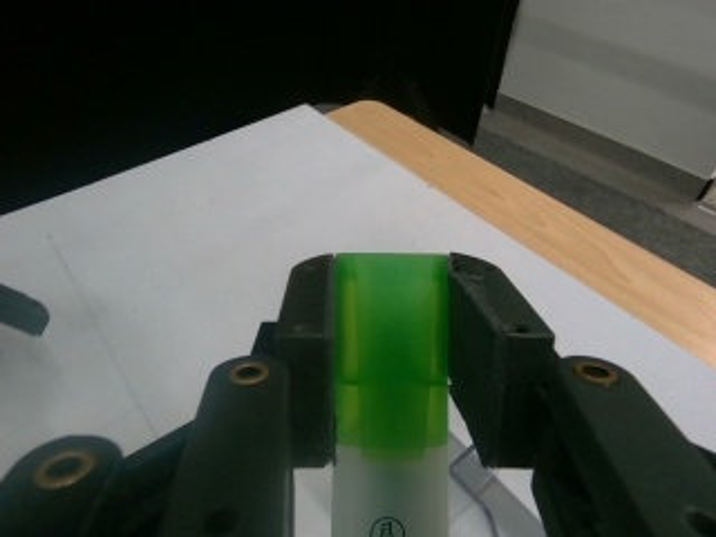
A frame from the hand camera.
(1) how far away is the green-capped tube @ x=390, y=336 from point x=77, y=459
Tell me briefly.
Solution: Roughly 5.1 cm.
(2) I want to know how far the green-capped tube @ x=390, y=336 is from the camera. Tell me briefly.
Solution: That's 8.8 cm.
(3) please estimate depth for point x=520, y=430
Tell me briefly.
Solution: Point x=520, y=430 sits about 7.4 cm away.
